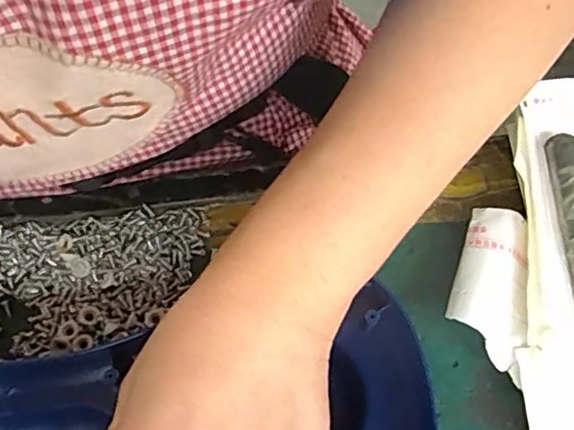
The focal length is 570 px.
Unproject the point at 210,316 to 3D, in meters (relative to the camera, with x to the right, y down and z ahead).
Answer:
(-0.025, 0.034, 0.190)

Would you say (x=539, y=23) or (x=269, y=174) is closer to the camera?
(x=539, y=23)

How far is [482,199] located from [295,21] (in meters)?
0.137

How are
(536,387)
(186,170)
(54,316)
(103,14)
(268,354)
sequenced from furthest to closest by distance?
(186,170) > (54,316) > (536,387) > (268,354) > (103,14)

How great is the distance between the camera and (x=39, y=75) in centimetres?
18.7

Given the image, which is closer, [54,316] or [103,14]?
[103,14]

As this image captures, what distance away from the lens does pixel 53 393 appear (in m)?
0.242

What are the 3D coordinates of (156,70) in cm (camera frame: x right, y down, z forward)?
(-4.4, -4.9, 19.7)

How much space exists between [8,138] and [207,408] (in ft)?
0.421

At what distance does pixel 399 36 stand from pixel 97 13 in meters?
0.110

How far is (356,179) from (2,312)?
19.8 cm

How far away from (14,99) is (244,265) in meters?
0.097

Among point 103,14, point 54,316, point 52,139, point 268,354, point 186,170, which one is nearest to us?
point 103,14

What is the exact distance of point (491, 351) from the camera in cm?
26.1

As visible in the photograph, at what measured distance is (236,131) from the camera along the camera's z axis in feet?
1.039

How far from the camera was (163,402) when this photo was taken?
6.88 inches

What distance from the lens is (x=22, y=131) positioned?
21.8 centimetres

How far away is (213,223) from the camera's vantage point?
0.994 feet

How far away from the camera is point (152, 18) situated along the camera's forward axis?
173 mm

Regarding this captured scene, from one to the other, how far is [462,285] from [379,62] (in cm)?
11.4

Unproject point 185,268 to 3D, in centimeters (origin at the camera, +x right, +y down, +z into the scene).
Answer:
(-5.1, 2.8, 29.3)

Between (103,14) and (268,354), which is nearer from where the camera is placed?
(103,14)

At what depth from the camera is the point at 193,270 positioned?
0.293 m
